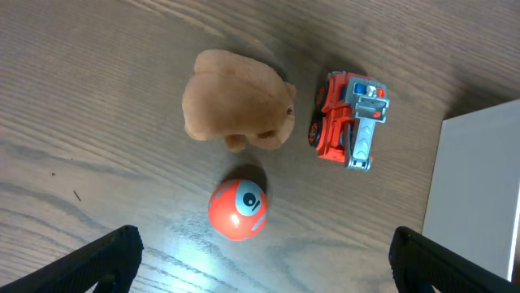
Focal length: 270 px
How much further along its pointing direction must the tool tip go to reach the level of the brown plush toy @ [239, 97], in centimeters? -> 13.9 centimeters
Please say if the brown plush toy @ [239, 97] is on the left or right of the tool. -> Left
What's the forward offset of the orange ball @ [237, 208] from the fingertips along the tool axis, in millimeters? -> 116 millimeters
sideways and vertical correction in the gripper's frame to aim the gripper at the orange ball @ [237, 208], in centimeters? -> Left: 2.1 centimeters / down: 8.0 centimeters
